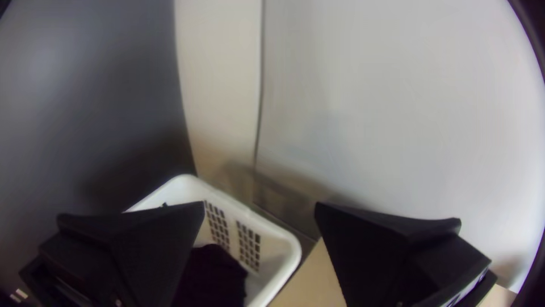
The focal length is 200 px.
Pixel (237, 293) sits 17.3 inches from the camera.
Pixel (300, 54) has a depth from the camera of 18.1 inches.
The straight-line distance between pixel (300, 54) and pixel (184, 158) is 38.4 inches.
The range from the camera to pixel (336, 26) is 14.1 inches.
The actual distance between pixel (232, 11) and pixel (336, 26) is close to 14.3 inches.
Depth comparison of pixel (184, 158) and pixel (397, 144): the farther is pixel (184, 158).
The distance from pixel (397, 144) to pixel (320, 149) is 9.1 inches.
